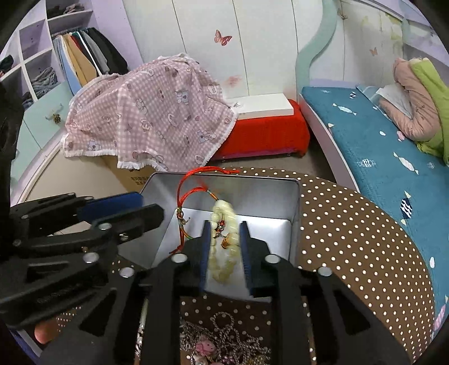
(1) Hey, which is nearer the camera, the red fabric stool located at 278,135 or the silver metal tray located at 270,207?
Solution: Looks like the silver metal tray.
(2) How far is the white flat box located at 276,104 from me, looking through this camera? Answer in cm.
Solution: Roughly 101.5 cm.
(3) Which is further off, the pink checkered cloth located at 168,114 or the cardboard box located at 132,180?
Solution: That's the cardboard box.
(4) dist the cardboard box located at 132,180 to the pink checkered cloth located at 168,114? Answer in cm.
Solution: It comes to 45.5 cm.
